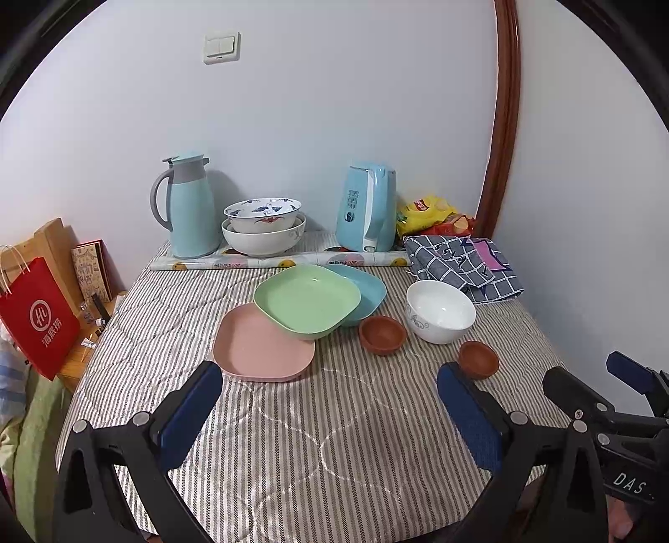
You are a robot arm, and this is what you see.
What's the z-distance of the surface at (476, 100) from the camera?
51 cm
What distance separates the surface at (123, 185) from the camera?
52 cm
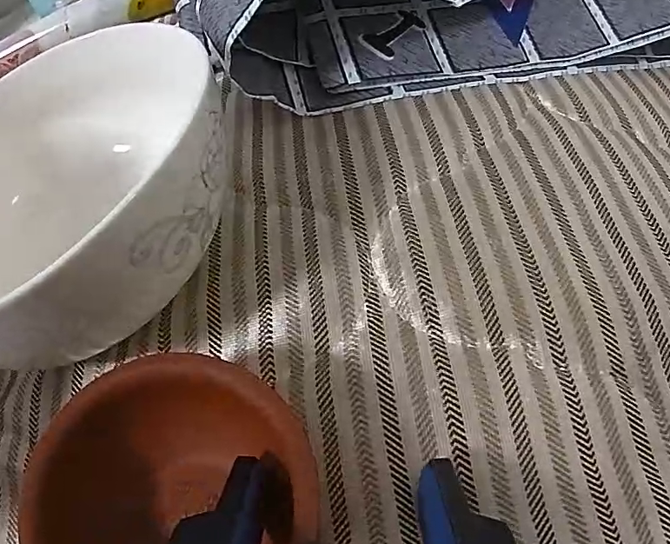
What's the z-distance of the surface at (497, 28) from the camera?
21 cm
What distance separates the surface at (350, 239) from the camera?
17 cm
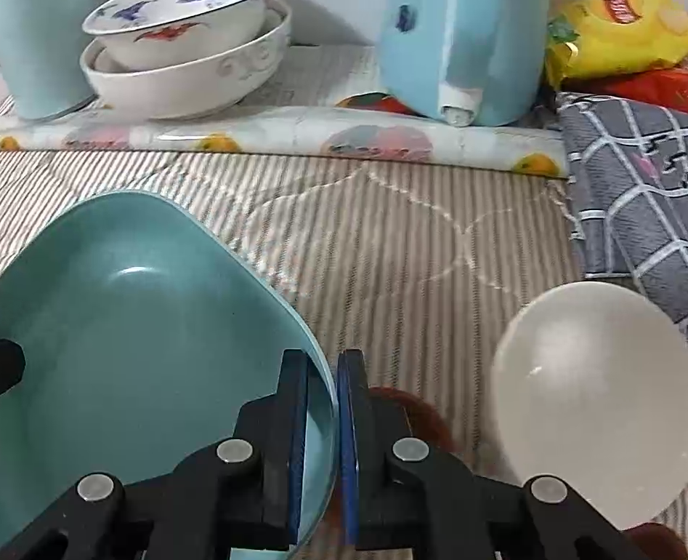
What's the z-distance of the surface at (264, 472) from the camera?
8 cm
What distance separates the surface at (159, 201) from the camera?
14 cm
